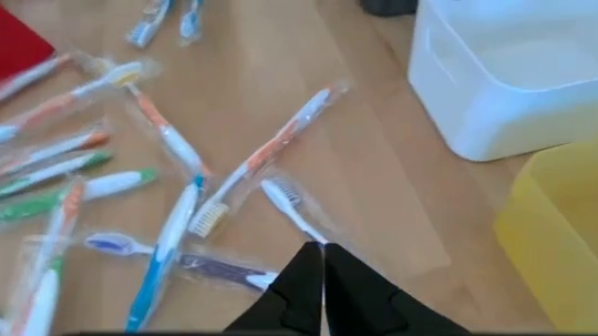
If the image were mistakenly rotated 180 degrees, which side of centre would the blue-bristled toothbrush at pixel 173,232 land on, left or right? right
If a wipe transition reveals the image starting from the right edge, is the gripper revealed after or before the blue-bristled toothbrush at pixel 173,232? before
